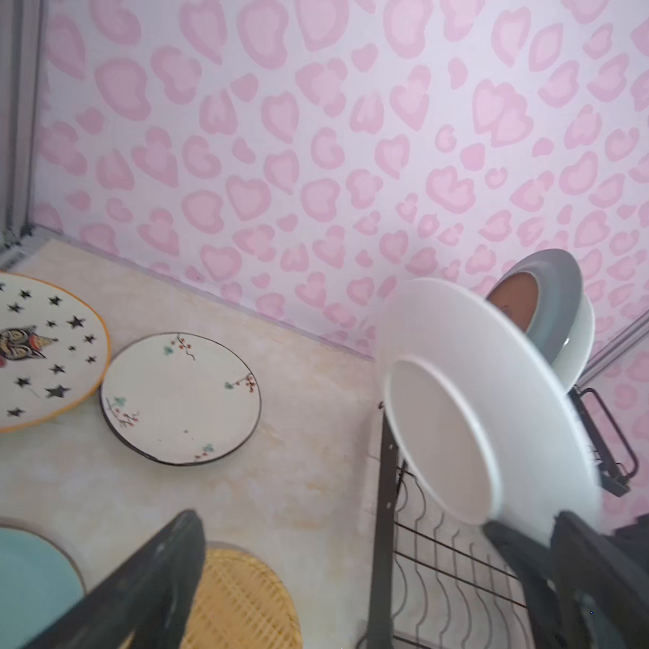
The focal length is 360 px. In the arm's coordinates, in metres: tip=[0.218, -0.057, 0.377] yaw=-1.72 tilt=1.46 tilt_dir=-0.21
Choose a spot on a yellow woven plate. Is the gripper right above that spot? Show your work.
Yellow woven plate: pixel (244, 614)
Going straight down, the gripper lands: below the picture
Offset right in the picture ≈ 0.067 m
Offset up in the picture ≈ 0.105 m
Picture right, in the arm's axes = (cos(yaw), sin(yaw)) = (cos(-1.72), sin(-1.72)) = (-0.149, -0.989)
Picture up, in the arm's axes = (-sin(yaw), cos(yaw)) = (0.989, -0.149)
Move = offset right × picture right + offset up × picture up = 0.067 × (-0.149, -0.989) + 0.105 × (0.989, -0.149) = (0.094, -0.082) m
New position = tip + move = (0.218, -0.057) + (0.094, -0.082) = (0.312, -0.139) m
Distance to move = √(0.094² + (-0.082)²) = 0.125 m
Lined up (within 0.02 m)? 0.125 ≥ 0.02, so no
